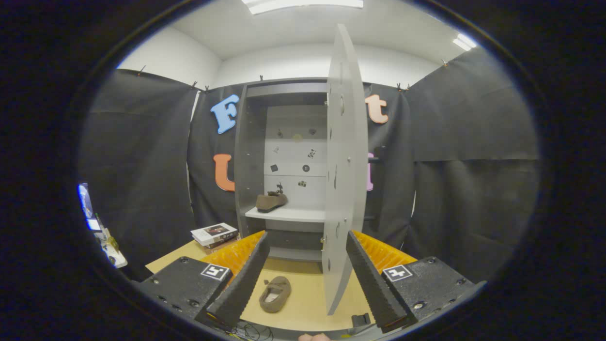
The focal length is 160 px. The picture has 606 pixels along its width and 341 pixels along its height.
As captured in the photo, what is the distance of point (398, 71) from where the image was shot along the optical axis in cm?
110.6

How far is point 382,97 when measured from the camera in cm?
114.7

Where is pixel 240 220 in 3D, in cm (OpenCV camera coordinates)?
(-26.9, 23.8, 60.6)

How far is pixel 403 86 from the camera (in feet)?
3.645

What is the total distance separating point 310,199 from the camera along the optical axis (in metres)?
0.884

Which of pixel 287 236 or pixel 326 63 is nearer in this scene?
pixel 287 236

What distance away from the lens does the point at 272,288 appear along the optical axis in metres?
0.439

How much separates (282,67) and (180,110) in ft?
3.592

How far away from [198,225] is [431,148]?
2.090 m

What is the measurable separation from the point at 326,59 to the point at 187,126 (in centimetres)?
155.4

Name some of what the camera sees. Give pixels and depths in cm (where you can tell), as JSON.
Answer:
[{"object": "wooden floor board", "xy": [307, 296]}, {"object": "grey shoe cabinet", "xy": [252, 156], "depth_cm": 75.1}, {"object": "white shelf", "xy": [288, 215], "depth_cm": 67.0}]

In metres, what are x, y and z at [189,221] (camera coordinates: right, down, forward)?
(-1.023, 0.509, 1.084)

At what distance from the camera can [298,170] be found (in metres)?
0.894

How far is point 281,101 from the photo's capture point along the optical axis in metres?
0.782

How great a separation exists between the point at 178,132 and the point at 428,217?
218.9 centimetres

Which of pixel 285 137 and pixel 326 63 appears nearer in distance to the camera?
pixel 285 137

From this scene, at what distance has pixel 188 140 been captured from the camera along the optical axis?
114.7 cm

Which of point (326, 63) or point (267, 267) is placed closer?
point (267, 267)
